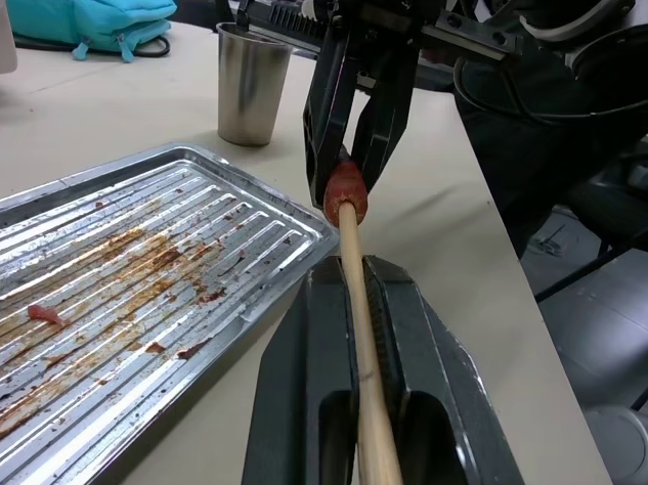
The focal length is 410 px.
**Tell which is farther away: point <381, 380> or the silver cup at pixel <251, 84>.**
The silver cup at pixel <251, 84>.

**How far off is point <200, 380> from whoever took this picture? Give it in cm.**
~14.9 cm.

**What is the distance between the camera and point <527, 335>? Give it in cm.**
~22.5 cm.

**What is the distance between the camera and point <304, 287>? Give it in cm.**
~7.9 cm.

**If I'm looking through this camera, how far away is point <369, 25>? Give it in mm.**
~150 mm.

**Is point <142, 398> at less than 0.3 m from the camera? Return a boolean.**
True

